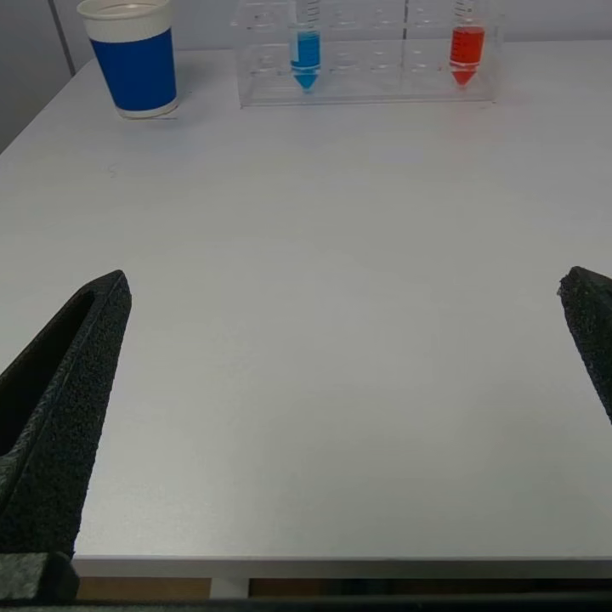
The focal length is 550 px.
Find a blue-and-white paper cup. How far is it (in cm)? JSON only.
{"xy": [150, 92], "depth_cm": 48.9}
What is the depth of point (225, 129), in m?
0.481
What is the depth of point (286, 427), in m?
0.250
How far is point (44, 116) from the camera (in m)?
0.518
